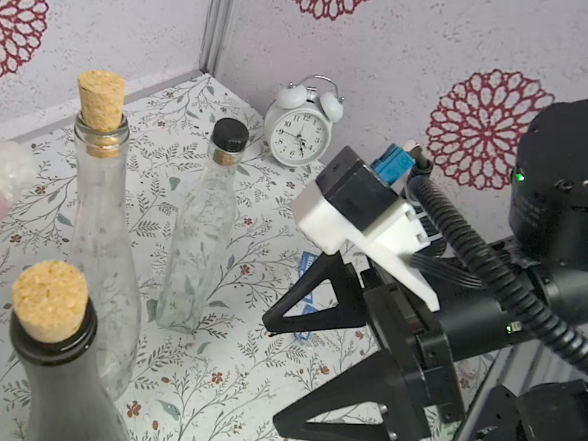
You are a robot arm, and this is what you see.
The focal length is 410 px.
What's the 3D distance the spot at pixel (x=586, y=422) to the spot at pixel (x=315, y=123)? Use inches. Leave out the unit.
19.2
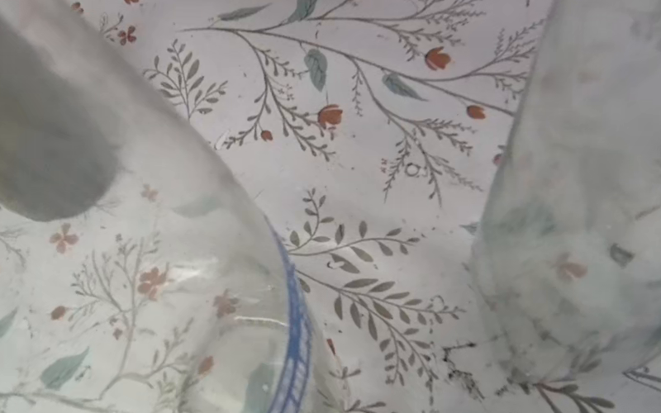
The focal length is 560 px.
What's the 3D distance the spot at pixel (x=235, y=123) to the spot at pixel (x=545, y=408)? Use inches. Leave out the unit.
6.9
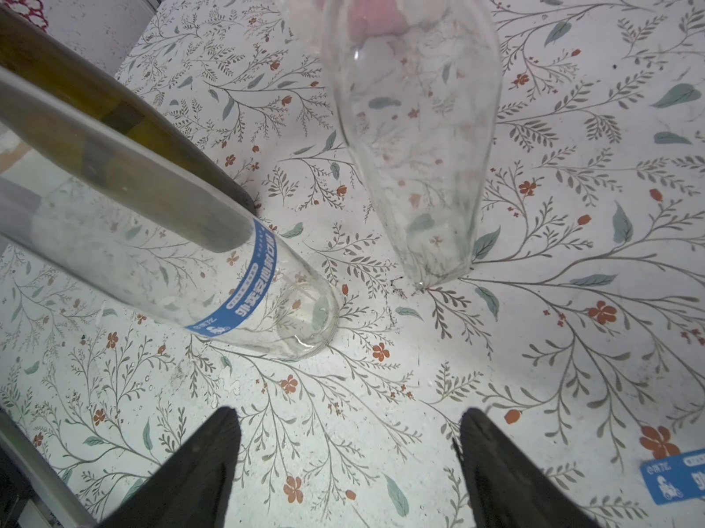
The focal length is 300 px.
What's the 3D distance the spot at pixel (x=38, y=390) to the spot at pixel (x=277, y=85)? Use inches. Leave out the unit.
18.9
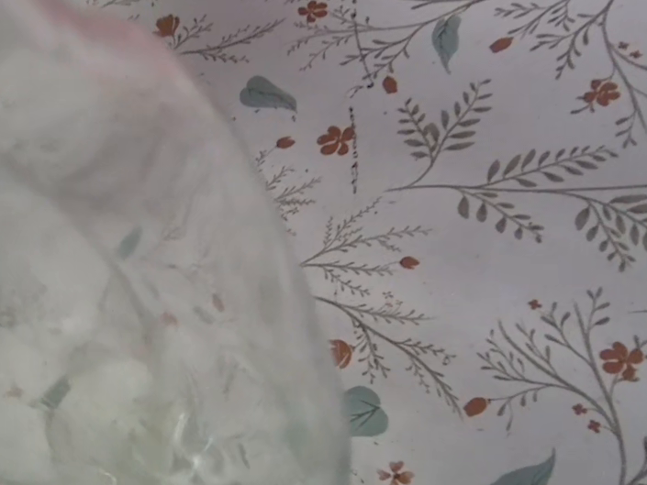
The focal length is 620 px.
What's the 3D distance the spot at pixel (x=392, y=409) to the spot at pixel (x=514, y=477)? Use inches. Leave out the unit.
1.8
